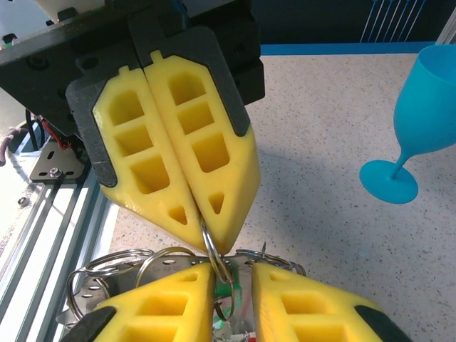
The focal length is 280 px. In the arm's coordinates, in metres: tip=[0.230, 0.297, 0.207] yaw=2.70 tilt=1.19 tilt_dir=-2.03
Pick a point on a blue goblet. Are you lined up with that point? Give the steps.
Blue goblet: pixel (425, 112)
Spot straight below the gripper: (233, 277)
Offset right in the picture ≈ 0.184 m
Offset up in the picture ≈ 0.180 m
Picture right, in the arm's axes = (cos(yaw), sin(yaw)) = (cos(2.70), sin(2.70)) = (-0.904, 0.427)
Picture up, in the arm's axes = (-sin(yaw), cos(yaw)) = (-0.427, -0.904)
Move = offset right × picture right + offset up × picture up = 0.184 × (-0.904, 0.427) + 0.180 × (-0.427, -0.904) = (-0.243, -0.084) m
Goal = tip + move = (0.230, 0.297) + (-0.243, -0.084) = (-0.013, 0.213) m
Length of the move = √((-0.243)² + (-0.084)²) = 0.257 m
Lined up (within 0.02 m)? 0.257 ≥ 0.02, so no
